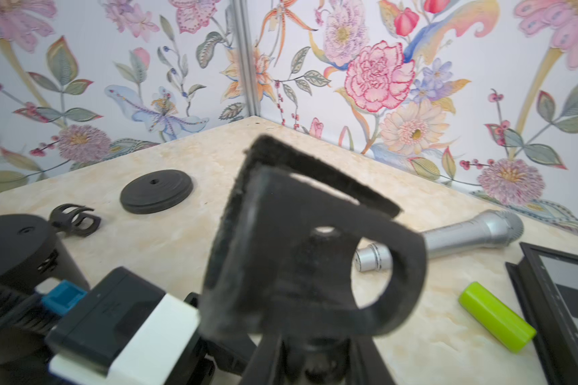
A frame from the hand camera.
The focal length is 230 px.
Along the tool's pointing axis, how far past the tip is the loose black clip in inches? Answer in a sentence.
In the pointing direction, the distance still to close between the jaws and the loose black clip is 8.7 in.
Do I correct left or right to get aligned with the loose black clip? Answer in a sentence.
With respect to the fingers, the loose black clip is located on the left.
